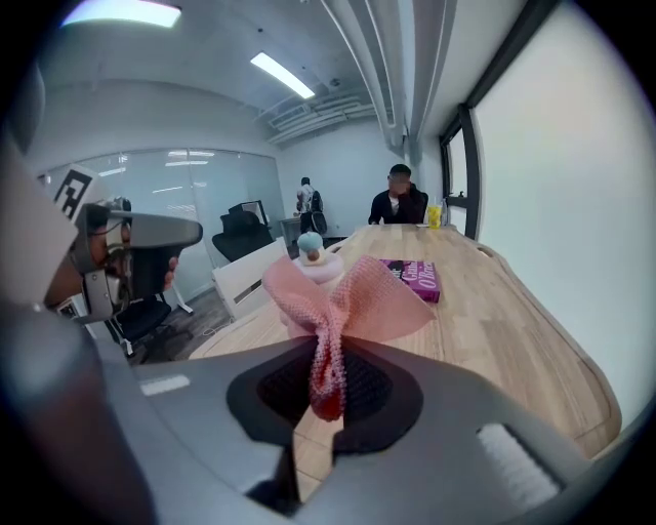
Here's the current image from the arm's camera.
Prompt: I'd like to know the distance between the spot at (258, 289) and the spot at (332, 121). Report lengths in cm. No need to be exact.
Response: About 358 centimeters.

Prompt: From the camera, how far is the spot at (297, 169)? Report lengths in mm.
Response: Maybe 3463 millimeters.

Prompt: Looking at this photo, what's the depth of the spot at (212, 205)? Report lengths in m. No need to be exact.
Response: The camera is 2.19 meters from the spot at (212, 205).

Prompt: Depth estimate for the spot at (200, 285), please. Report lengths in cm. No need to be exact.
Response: Somewhere near 205 centimeters.

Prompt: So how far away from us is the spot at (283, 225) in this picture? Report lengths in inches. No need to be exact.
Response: The camera is 148 inches from the spot at (283, 225).

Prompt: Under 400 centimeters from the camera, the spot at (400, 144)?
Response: yes

